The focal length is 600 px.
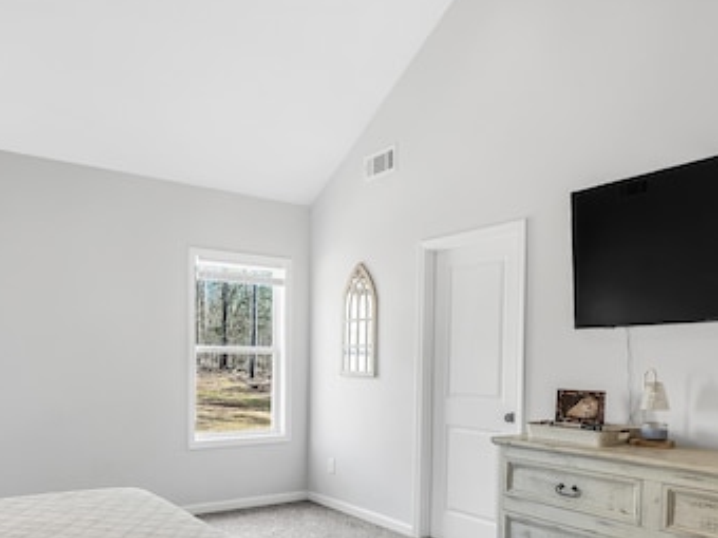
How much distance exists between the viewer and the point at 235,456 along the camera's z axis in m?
4.58

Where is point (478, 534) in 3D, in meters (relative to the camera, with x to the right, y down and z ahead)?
(0.72, 1.67, 3.78)

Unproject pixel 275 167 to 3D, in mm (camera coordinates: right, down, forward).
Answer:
(-684, -778, 4767)

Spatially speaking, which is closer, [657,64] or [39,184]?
[657,64]

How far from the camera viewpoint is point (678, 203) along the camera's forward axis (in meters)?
2.92

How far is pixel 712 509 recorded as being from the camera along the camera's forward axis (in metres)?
2.36

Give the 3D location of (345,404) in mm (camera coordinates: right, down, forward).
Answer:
(-131, 1072, 4697)

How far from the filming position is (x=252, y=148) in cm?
454

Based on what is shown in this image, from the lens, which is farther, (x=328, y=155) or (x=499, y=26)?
(x=328, y=155)

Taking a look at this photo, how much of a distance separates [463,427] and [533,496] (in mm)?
1066

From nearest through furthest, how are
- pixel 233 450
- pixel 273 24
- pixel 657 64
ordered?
pixel 657 64 → pixel 273 24 → pixel 233 450

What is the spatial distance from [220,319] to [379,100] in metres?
2.04

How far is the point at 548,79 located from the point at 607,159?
602 mm

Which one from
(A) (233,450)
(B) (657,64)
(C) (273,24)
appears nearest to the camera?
(B) (657,64)

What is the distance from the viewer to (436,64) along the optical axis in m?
4.24

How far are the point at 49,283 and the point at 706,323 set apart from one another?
3.71 metres

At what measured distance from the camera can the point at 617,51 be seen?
3357 millimetres

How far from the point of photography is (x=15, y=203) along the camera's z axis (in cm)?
375

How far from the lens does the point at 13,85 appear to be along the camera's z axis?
343cm

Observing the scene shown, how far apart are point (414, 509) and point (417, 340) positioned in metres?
1.14

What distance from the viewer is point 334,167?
4.99 metres

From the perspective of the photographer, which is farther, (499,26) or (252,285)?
(252,285)

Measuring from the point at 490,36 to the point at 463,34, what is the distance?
21 cm
